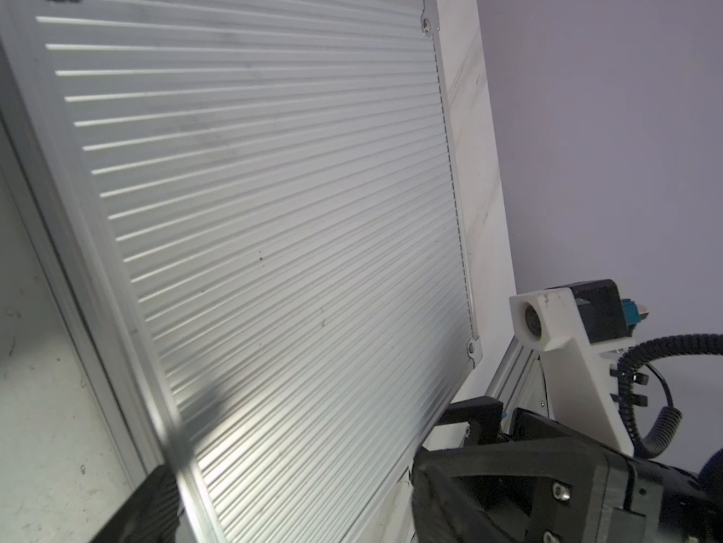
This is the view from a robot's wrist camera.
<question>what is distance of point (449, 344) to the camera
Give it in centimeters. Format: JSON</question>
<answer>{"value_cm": 22.4}</answer>
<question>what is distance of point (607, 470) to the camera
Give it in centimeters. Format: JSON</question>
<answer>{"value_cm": 18.9}</answer>
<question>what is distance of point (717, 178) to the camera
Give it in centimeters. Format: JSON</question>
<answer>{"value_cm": 46.3}</answer>
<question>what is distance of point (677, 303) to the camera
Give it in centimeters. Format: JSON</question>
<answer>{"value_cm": 52.4}</answer>
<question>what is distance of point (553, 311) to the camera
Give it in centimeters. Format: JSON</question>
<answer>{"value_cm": 23.6}</answer>
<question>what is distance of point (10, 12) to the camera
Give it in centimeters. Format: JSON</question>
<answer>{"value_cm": 6.6}</answer>
